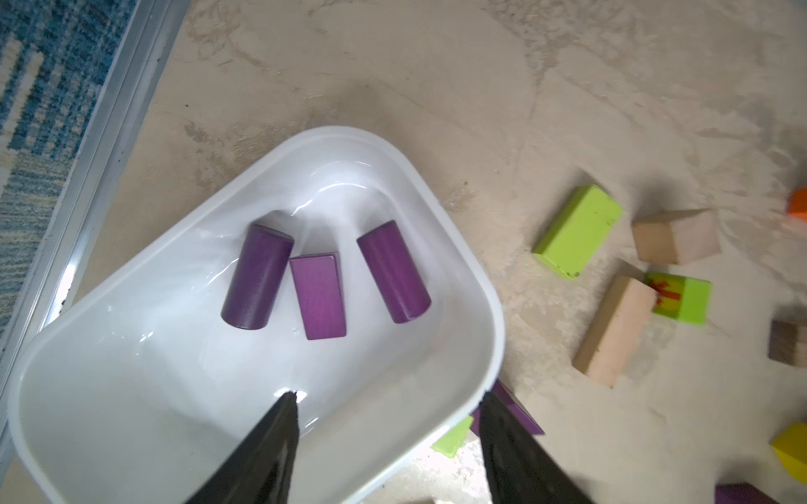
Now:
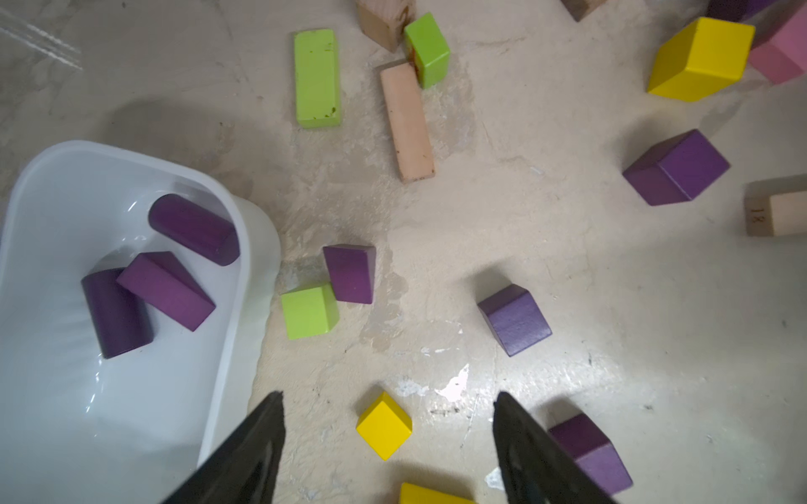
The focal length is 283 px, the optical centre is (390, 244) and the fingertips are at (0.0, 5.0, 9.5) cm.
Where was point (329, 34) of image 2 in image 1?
[618, 212]
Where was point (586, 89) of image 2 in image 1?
[737, 408]
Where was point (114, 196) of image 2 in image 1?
[335, 166]
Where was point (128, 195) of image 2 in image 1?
[340, 172]
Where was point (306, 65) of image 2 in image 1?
[583, 220]
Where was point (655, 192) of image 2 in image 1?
out of view
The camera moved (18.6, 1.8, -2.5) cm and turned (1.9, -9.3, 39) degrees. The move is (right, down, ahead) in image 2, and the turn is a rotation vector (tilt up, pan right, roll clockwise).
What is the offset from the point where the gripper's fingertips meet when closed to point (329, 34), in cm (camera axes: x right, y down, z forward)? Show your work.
In image 1: (618, 212)
Lens distortion: small
Without the rotation = (618, 212) rotated by (-1.9, 9.3, -39) degrees = (616, 47)
Disparity in x = 616 − 329 = 287 px
Pixels from centre = 616 − 390 = 226 px
Depth = (focal length × move right − pixels from centre × move ahead) / disparity = (283 × 18.6 − 226 × (-2.5)) / 287 = (5263.8 − (-565)) / 287 = 5828.8 / 287 = 20.3 cm
Right of the camera ≈ -4.3 cm
Down from the camera ≈ -14.1 cm
From the fingertips = (right, down, depth) − fingertips = (-4.3, -14.1, 20.3) − (0.0, 5.0, 9.5) = (-4.3, -19.1, 10.8) cm
Would the fingertips close on that exact spot? no
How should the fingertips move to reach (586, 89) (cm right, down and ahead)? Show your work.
In image 1: (737, 408)
Lens distortion: small
Without the rotation = (737, 408) rotated by (-1.9, 9.3, -39) degrees = (927, 118)
Disparity in x = 927 − 586 = 341 px
Pixels from centre = 927 − 390 = 537 px
Depth = (focal length × move right − pixels from centre × move ahead) / disparity = (283 × 18.6 − 537 × (-2.5)) / 341 = (5263.8 − (-1342.5)) / 341 = 6606.3 / 341 = 19.4 cm
Right of the camera ≈ 13.5 cm
Down from the camera ≈ -10.0 cm
From the fingertips = (right, down, depth) − fingertips = (13.5, -10.0, 19.4) − (0.0, 5.0, 9.5) = (13.5, -15.0, 9.9) cm
Would the fingertips close on that exact spot? no
